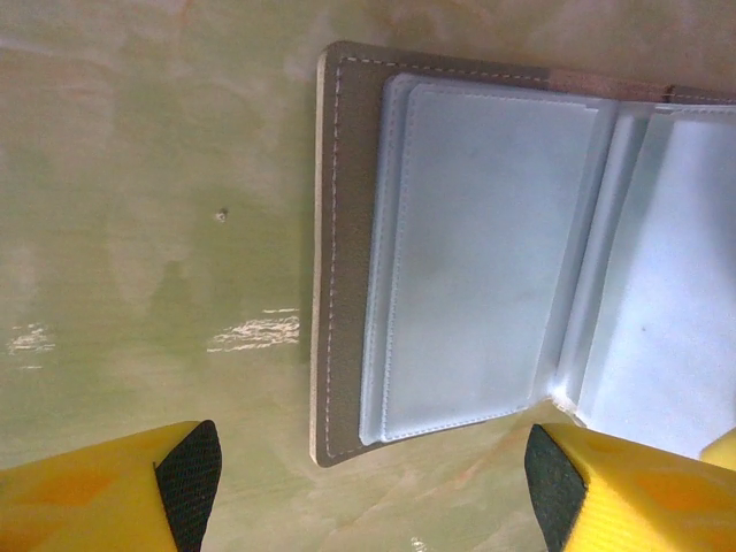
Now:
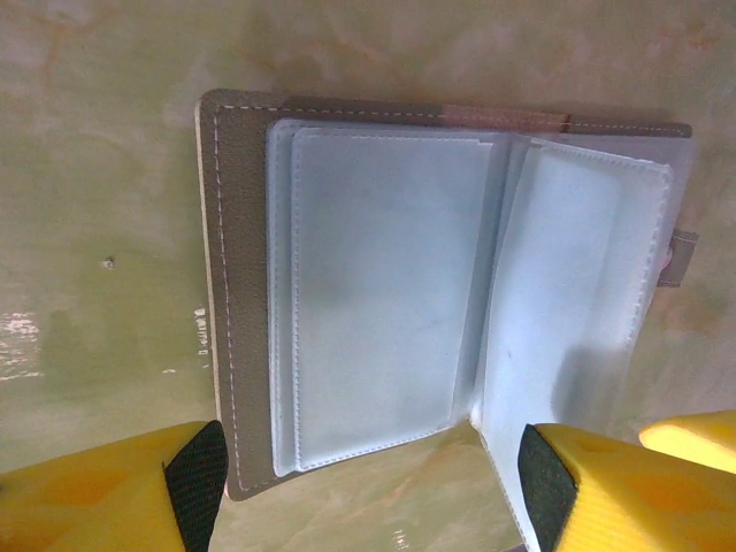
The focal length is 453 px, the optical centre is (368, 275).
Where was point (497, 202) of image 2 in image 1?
[596, 173]
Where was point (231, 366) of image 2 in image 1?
[330, 327]
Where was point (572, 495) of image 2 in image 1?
on the gripper
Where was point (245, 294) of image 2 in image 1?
[349, 254]
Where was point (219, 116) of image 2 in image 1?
[341, 68]
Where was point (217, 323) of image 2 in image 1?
[322, 282]
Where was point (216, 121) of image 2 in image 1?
[339, 73]
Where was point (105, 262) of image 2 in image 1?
[218, 215]
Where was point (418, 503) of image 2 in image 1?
[486, 487]
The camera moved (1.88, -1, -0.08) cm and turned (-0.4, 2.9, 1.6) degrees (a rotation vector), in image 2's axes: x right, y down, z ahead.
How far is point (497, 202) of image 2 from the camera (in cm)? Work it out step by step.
Match in image 1: (596, 173)
Lens distortion: small
Corrected for the turn = (596, 173) rotated by (0.4, -2.9, -1.6) degrees = (565, 166)
Parallax in x = 565 − 497 = 68 px
Pixels from centre = 565 − 368 = 197 px
Depth = (focal length × move right − pixels from centre × move ahead) ÷ parallax = (453 × 1.88 − 197 × (-0.08)) ÷ 68 = (851.64 − (-15.76)) ÷ 68 = 867.4 ÷ 68 = 12.8 cm
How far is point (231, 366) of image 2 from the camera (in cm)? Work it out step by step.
Match in image 1: (330, 327)
Lens distortion: small
Corrected for the turn = (330, 327) rotated by (0.4, -2.9, -1.6) degrees = (308, 325)
Parallax in x = 308 − 231 = 77 px
Pixels from centre = 308 − 368 = -60 px
Depth = (focal length × move right − pixels from centre × move ahead) ÷ parallax = (453 × 1.88 − (-60) × (-0.08)) ÷ 77 = (851.64 − 4.8) ÷ 77 = 846.84 ÷ 77 = 11.0 cm
